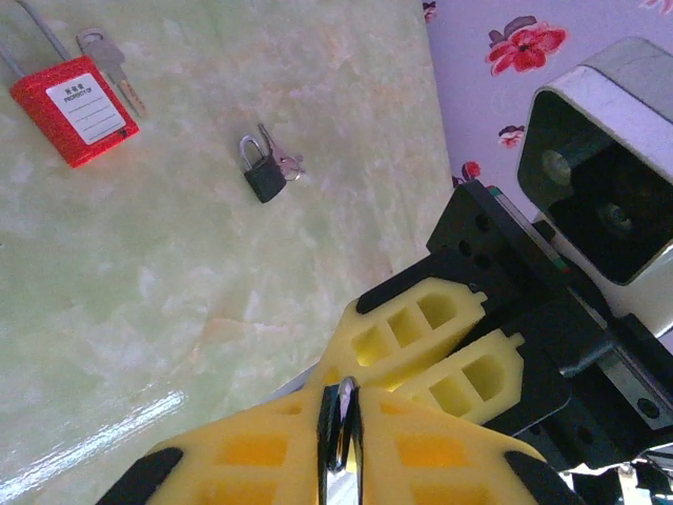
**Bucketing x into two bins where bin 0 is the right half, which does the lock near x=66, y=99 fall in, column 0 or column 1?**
Column 1

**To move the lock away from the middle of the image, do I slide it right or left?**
Left

